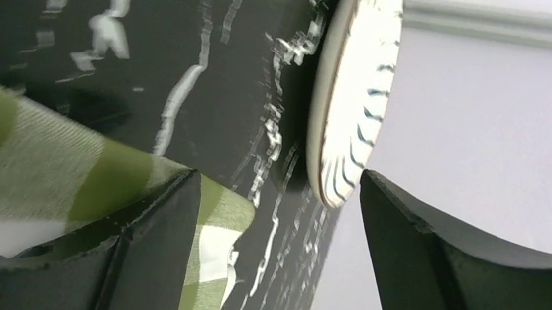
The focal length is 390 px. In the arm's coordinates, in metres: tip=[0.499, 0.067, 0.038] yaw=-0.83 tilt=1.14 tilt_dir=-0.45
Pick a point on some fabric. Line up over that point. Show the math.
Fabric: pixel (40, 174)
Spot straight below the gripper: (208, 159)
Error right in the image ≈ -0.068 m
Error up in the image ≈ 0.041 m (measured parallel to the ground, though from here the point appears below the landing spot)
Image right, in the arm's axes = (cos(yaw), sin(yaw)) = (cos(-0.83), sin(-0.83)) = (0.675, -0.738)
Image up, in the arm's axes = (-sin(yaw), cos(yaw)) = (0.738, 0.675)
Move = error right * image right + error up * image up = -0.068 * (0.675, -0.738) + 0.041 * (0.738, 0.675) = (-0.016, 0.078) m
New position = tip + move = (0.499, 0.067) + (-0.016, 0.078) = (0.483, 0.145) m
Distance to move = sqrt((-0.016)^2 + 0.078^2) = 0.080 m
Lined up to begin with (within 0.02 m)? 0.080 >= 0.02, so no
